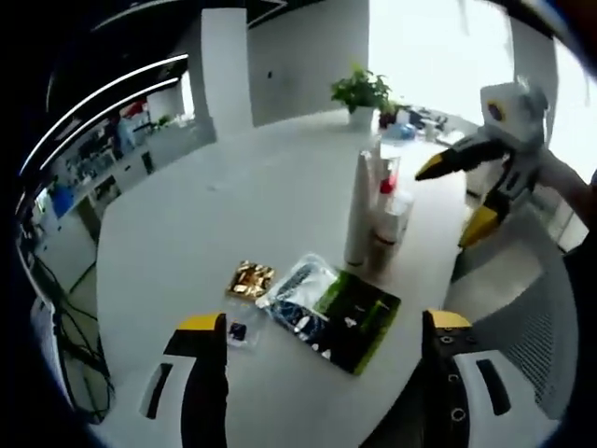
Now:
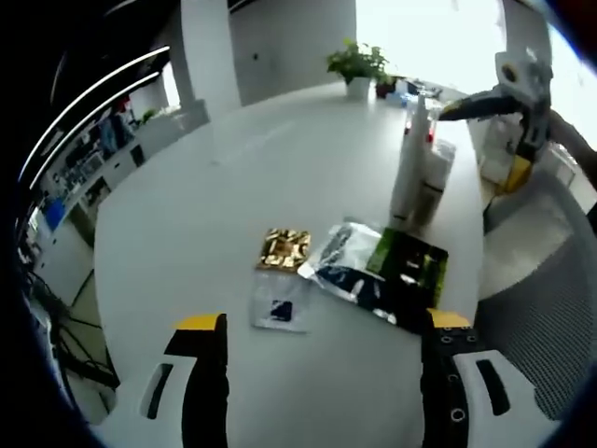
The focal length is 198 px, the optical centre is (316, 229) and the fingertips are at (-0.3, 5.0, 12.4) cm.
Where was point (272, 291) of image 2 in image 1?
[234, 316]
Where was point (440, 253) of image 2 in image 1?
[393, 300]
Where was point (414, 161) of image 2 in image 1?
[359, 215]
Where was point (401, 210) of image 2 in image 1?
[352, 257]
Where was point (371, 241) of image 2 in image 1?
[325, 282]
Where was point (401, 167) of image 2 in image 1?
[350, 218]
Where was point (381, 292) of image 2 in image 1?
[323, 330]
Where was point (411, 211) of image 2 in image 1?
[365, 258]
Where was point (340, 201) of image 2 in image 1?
[308, 240]
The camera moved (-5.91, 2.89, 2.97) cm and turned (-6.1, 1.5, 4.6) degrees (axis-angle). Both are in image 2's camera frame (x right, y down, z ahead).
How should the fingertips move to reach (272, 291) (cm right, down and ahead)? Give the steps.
Match in image 1: (234, 316)
Lens distortion: too large to triangulate
Depth: about 21.0 cm
Right of the camera: about -4.9 cm
Down from the camera: about 6.9 cm
Offset = (right, down, depth) - fingertips = (-4.9, 6.9, 21.0) - (-0.3, 5.0, 12.4) = (-4.6, 1.9, 8.6) cm
Between the fingers? no
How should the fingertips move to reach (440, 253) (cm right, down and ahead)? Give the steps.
Match in image 1: (393, 300)
Lens distortion: too large to triangulate
Depth: about 21.9 cm
Right of the camera: about 16.0 cm
Down from the camera: about 3.0 cm
Offset = (right, down, depth) - fingertips = (16.0, 3.0, 21.9) - (-0.3, 5.0, 12.4) = (16.3, -2.0, 9.5) cm
Between the fingers? no
